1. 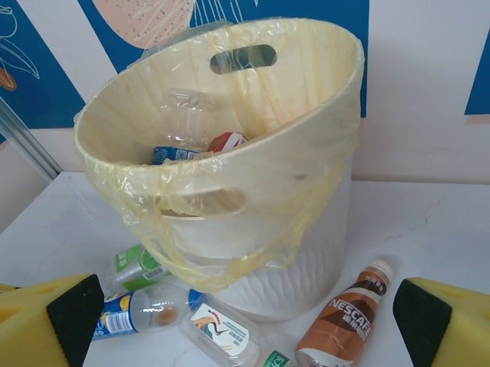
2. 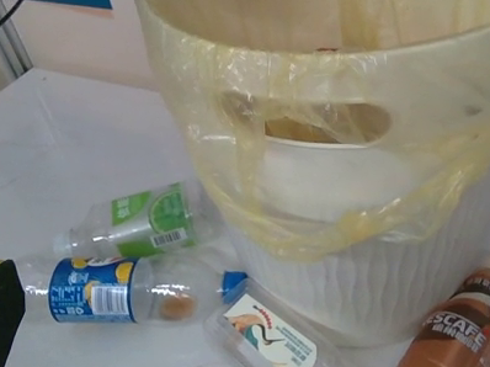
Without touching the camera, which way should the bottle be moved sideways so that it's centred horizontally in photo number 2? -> right
